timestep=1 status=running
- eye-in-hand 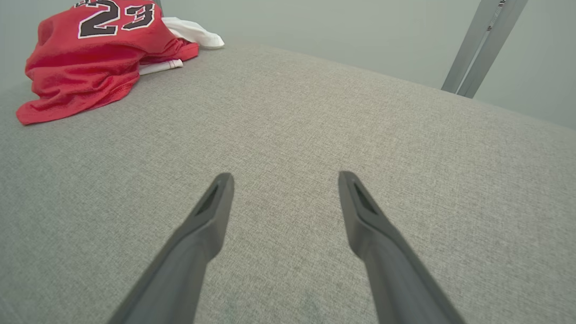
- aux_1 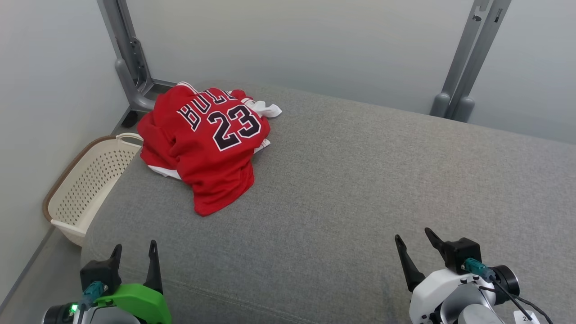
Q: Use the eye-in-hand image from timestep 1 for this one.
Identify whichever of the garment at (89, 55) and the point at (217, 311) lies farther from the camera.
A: The garment at (89, 55).
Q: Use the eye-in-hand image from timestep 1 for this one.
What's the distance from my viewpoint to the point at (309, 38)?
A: About 73.4 centimeters.
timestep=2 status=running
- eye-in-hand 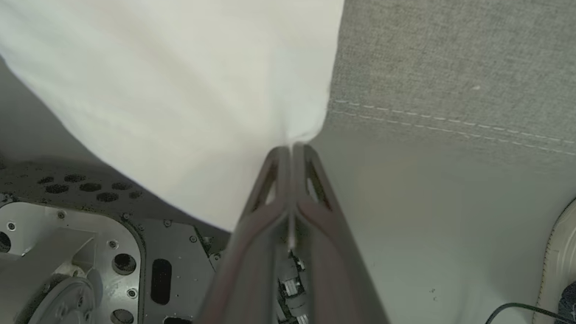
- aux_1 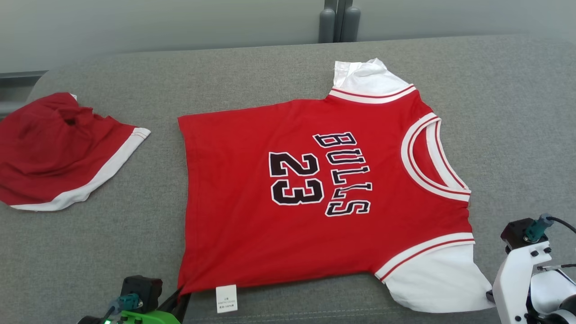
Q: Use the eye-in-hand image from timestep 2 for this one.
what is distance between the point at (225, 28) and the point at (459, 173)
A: About 12.0 centimeters.
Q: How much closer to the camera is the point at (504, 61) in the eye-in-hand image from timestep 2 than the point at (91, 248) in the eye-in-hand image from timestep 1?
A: 5.2 centimeters.
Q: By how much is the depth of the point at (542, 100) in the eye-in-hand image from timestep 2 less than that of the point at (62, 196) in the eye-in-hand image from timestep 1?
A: 7.3 centimeters.
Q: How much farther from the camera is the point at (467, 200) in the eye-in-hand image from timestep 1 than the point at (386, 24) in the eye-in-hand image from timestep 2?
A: 8.8 centimeters.
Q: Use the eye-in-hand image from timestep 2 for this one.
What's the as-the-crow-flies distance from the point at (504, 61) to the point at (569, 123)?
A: About 4.1 centimeters.
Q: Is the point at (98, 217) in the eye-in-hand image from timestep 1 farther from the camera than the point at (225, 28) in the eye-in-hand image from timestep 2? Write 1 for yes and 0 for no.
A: 1
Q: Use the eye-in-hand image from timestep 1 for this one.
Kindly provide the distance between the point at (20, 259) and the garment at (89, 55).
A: About 23.5 centimeters.
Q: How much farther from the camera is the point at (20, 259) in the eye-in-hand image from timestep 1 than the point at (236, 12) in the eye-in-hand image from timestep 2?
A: 8.3 centimeters.
